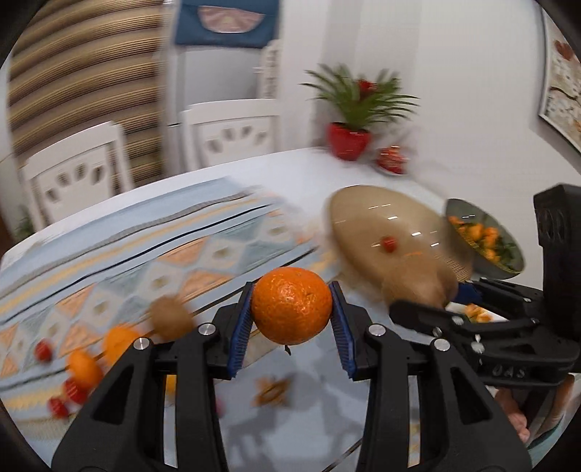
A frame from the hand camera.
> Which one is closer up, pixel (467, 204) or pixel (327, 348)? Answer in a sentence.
Comparing pixel (467, 204) with pixel (327, 348), the nearer to the camera is pixel (327, 348).
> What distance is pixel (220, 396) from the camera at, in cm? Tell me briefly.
The z-distance from the camera to pixel (220, 396) is 17.1 cm.
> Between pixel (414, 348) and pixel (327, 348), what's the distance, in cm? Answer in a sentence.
The direct distance between pixel (414, 348) and pixel (327, 348) works out to 18.3 cm.
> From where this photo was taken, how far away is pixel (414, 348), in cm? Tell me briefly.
The scene depth at pixel (414, 348) is 6.6 cm.
